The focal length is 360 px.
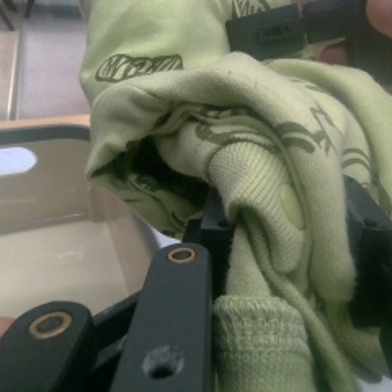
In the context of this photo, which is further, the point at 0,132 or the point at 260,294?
the point at 0,132

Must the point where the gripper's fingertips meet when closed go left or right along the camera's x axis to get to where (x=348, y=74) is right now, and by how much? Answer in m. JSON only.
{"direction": "right", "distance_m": 0.025}

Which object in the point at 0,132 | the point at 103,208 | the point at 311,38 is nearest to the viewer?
the point at 311,38

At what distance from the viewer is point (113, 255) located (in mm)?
309

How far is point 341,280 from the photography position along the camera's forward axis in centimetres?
7.7

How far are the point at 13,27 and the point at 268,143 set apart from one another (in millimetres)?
3514

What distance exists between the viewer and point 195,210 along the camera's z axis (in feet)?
0.448

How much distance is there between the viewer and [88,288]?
28.4 centimetres

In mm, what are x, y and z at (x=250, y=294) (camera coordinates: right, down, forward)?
(12, 22, 77)

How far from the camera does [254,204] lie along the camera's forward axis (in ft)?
0.258

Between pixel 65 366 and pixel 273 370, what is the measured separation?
1.44 inches

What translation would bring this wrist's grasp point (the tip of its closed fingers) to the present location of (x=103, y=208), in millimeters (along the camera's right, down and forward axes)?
(-105, 9, 217)

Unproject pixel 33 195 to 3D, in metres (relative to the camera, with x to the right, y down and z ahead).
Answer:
(-0.131, -0.001, 0.312)

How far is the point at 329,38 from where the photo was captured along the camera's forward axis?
189 mm

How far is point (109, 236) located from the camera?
1.061ft

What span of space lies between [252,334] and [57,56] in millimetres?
2848

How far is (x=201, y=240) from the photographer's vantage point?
0.083 metres

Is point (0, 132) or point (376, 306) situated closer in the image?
point (376, 306)

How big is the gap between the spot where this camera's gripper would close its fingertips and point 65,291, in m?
0.222

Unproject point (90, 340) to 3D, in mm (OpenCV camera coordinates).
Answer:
(-18, 25, 65)

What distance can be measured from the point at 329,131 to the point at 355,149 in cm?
2.4

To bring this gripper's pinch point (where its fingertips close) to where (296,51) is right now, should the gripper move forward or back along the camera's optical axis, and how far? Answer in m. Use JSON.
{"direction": "forward", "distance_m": 0.087}

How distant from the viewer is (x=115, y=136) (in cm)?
10.9

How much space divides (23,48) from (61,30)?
0.457 meters

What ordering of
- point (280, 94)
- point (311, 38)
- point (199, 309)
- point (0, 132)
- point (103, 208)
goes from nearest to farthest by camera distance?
point (199, 309), point (280, 94), point (311, 38), point (0, 132), point (103, 208)

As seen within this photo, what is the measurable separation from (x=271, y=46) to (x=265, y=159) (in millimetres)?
139

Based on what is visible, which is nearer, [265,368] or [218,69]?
[265,368]
